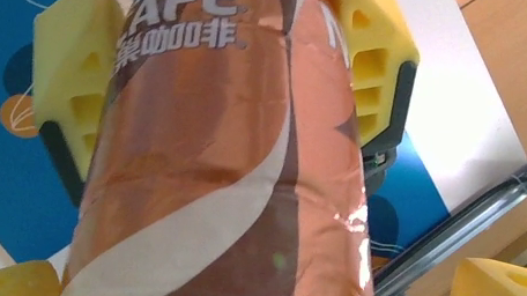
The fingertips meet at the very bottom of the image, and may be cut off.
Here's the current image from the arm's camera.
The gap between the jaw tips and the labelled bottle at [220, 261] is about 31 mm.
